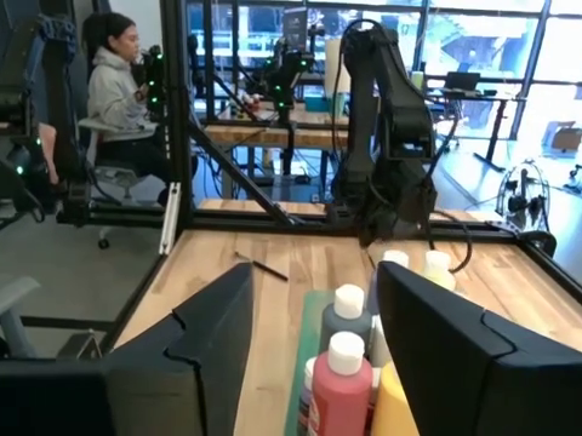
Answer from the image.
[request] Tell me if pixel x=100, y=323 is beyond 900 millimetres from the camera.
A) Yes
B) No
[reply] A)
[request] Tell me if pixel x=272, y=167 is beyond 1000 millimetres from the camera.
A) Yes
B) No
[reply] A)
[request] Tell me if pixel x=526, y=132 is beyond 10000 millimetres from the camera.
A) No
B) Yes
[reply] A)
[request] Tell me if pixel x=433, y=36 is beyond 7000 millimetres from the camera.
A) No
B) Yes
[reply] A)
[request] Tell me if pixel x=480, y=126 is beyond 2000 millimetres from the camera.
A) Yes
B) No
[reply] A)
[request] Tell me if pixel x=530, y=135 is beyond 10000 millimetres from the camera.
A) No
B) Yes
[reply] A)
